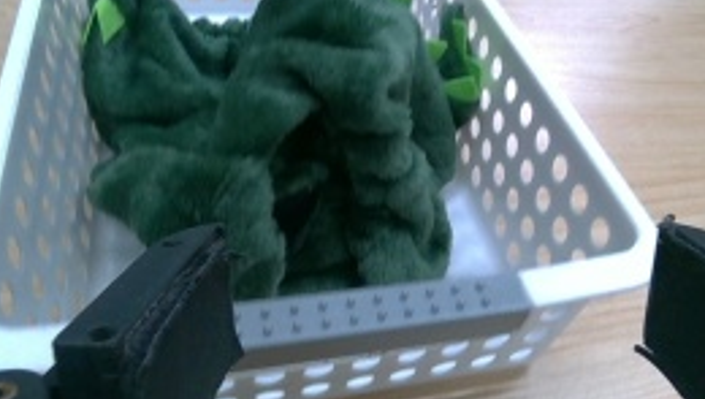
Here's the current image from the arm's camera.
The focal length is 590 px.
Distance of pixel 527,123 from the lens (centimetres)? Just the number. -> 21.3
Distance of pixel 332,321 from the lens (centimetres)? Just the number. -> 13.0
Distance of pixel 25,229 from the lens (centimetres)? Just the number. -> 16.1
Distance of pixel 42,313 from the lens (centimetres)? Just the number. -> 16.2
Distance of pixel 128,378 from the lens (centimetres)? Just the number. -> 6.5
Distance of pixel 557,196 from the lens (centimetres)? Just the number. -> 19.7
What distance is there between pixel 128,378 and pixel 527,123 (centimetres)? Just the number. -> 17.9
